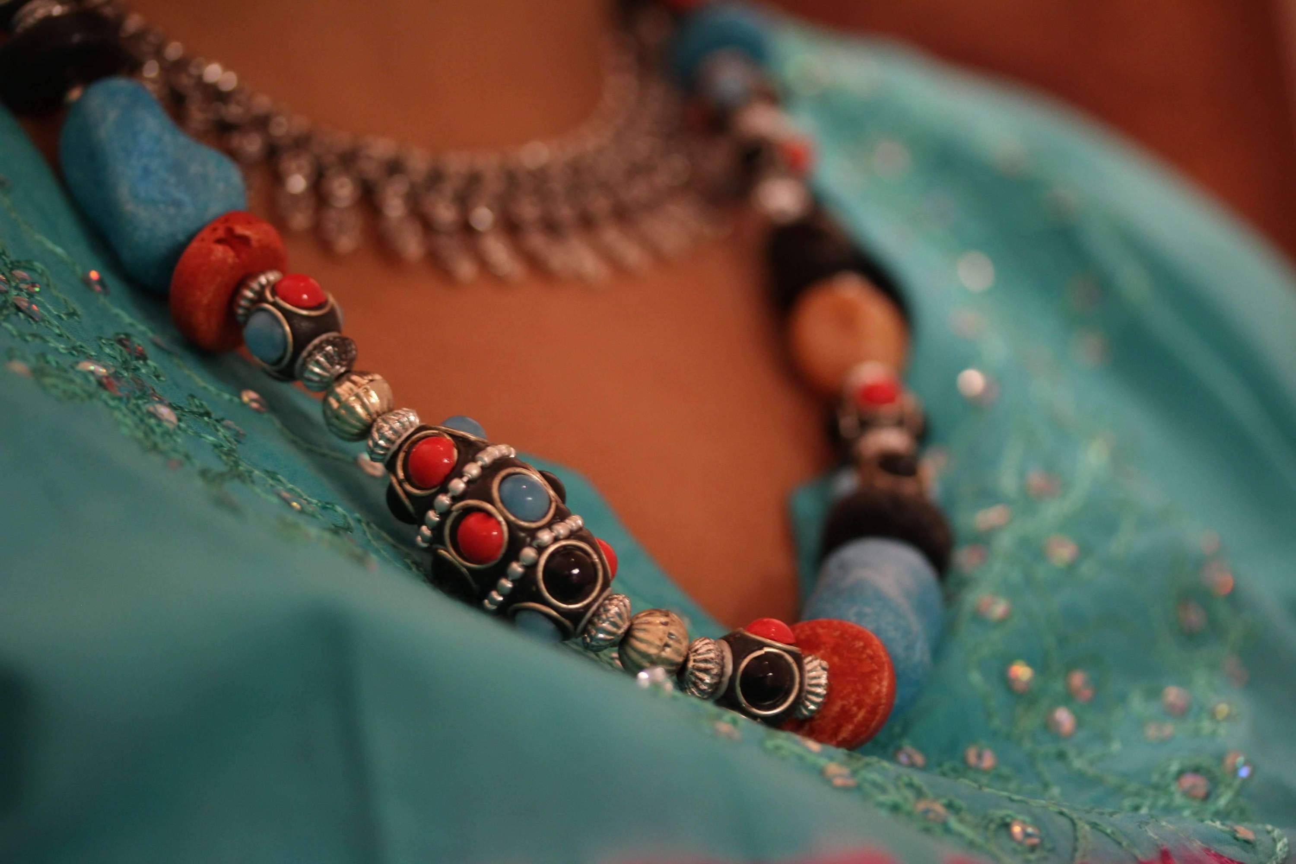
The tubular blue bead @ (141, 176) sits 13.3 centimeters from the camera.
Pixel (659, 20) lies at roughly 22.7 centimeters from the camera.
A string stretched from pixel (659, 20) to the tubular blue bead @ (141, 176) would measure 11.7 centimeters.
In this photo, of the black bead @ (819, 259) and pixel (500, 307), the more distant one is the black bead @ (819, 259).
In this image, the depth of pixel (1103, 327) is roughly 21.2 centimeters.
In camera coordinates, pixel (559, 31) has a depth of 18.5 centimeters.
